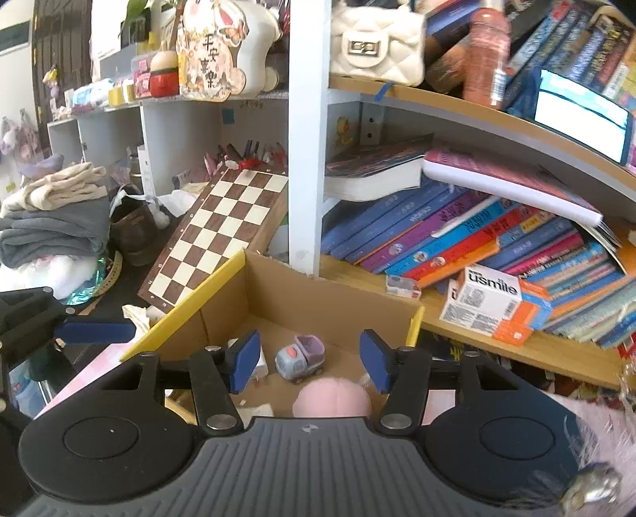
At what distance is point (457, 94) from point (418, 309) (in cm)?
26.3

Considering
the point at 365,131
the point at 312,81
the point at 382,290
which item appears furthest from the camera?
the point at 365,131

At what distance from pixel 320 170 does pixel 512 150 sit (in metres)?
0.370

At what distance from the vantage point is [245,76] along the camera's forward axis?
29.3cm

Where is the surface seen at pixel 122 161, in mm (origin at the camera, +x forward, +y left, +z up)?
(805, 614, 342)

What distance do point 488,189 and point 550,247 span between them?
0.181 metres

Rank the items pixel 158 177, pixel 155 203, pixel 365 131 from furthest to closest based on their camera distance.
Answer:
pixel 158 177, pixel 365 131, pixel 155 203

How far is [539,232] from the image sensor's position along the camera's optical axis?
0.312 m

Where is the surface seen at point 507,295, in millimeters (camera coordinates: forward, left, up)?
(322, -260, -40)

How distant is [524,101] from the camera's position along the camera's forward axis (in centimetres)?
23.4

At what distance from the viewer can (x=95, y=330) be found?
0.146 metres

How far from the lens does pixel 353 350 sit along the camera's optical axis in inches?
15.23

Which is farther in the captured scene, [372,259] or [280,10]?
[372,259]

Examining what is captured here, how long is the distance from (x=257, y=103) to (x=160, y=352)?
59.9 cm

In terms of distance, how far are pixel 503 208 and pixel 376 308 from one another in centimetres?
21.9

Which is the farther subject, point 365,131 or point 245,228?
point 365,131

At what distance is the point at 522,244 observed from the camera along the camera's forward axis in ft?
1.093

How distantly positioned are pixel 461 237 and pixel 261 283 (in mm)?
285

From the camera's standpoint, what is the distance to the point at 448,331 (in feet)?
1.243

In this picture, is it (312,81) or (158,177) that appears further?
(158,177)

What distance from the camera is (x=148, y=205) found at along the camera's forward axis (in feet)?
1.488

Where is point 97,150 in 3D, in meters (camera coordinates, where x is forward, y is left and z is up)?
(0.725, 0.672, 0.366)

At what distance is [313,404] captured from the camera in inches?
10.40
